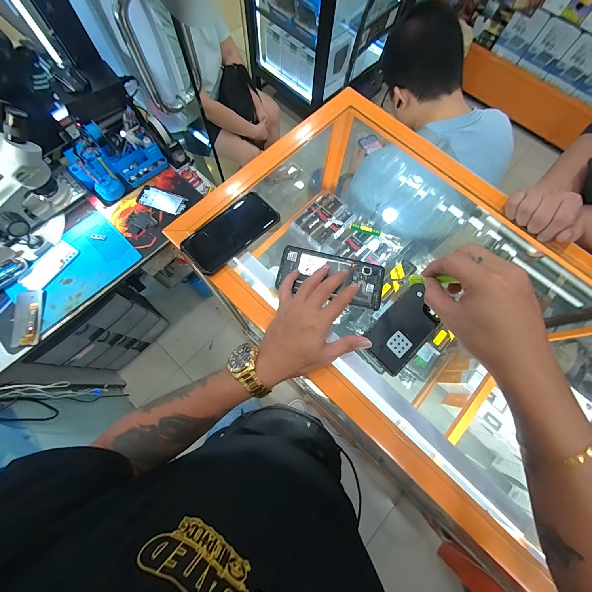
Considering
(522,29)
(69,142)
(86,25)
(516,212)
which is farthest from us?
(522,29)

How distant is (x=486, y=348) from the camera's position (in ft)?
0.77

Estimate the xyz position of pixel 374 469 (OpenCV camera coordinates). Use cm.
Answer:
(35.6, 78.1, 122.4)

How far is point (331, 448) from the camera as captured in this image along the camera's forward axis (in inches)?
22.40

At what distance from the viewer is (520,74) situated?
1.73 m

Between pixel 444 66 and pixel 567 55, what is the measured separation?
171.1cm

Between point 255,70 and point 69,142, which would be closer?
point 69,142

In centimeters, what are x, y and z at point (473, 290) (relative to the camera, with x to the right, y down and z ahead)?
(15.7, -0.5, 24.0)

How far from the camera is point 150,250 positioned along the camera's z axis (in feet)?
2.77

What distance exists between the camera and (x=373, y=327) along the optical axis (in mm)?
396

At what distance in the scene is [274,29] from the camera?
5.270ft

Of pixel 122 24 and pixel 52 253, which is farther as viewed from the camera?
pixel 52 253

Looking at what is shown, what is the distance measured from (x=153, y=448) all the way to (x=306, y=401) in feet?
3.60

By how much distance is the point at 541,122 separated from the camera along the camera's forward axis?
5.804 ft

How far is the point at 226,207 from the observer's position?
444 millimetres

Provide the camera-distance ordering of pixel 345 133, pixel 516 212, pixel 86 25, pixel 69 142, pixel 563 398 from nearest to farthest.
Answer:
1. pixel 563 398
2. pixel 516 212
3. pixel 345 133
4. pixel 86 25
5. pixel 69 142

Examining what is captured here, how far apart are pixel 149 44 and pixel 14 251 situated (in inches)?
26.38

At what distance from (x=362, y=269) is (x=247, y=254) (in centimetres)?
18.0

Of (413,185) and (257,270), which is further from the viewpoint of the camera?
(413,185)

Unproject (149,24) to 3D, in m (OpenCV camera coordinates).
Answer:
(-0.351, -0.650, 0.649)

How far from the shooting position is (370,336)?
1.285 feet

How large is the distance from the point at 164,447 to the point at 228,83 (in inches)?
54.71

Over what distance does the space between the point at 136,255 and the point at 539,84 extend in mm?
2503
